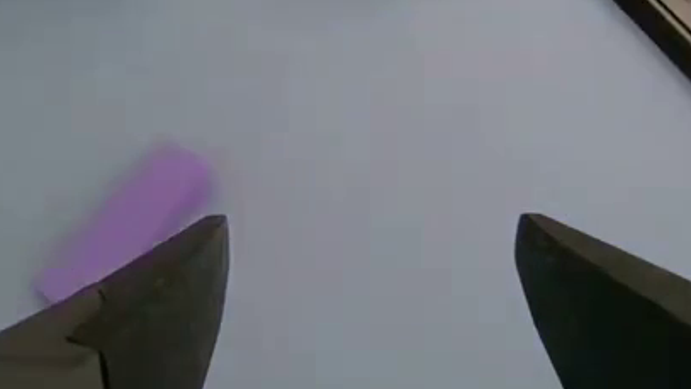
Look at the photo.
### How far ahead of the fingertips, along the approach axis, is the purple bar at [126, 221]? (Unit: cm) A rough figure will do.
about 9 cm

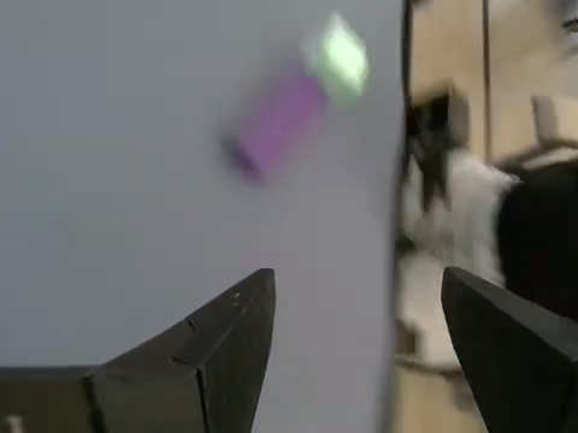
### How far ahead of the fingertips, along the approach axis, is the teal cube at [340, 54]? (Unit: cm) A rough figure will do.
about 15 cm

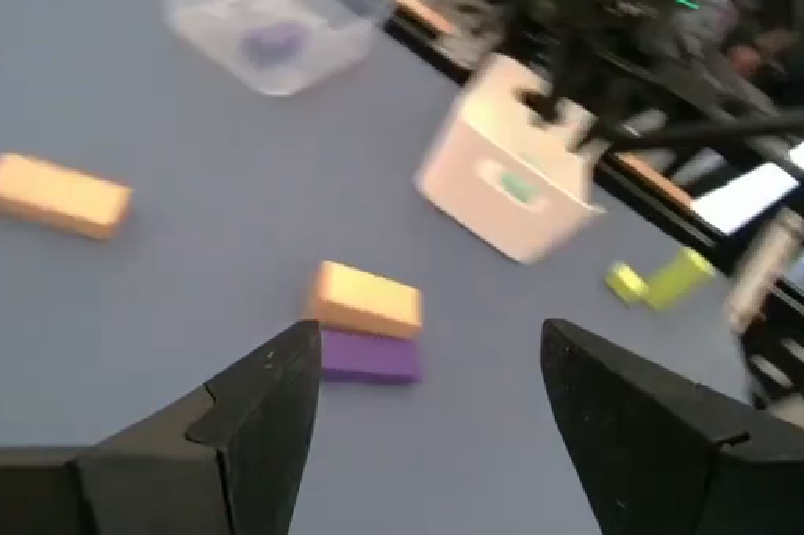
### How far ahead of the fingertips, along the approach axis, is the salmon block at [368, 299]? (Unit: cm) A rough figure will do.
about 17 cm

